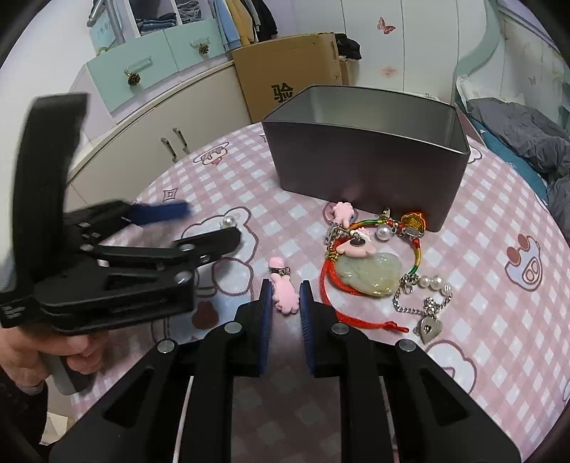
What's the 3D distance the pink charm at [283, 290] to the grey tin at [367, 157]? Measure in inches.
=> 3.8 in
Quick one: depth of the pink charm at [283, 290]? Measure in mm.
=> 129 mm
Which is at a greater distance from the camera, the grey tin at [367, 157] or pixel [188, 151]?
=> pixel [188, 151]
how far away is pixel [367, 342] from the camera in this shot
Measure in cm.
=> 6.6 cm
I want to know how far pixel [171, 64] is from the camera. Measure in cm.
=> 62.0 cm
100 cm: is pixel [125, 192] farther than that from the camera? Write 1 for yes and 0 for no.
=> 0
